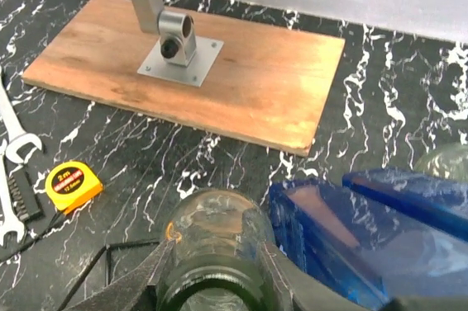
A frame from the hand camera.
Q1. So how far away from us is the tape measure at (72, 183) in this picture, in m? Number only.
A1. 0.423

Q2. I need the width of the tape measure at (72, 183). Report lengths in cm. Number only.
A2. 5.6

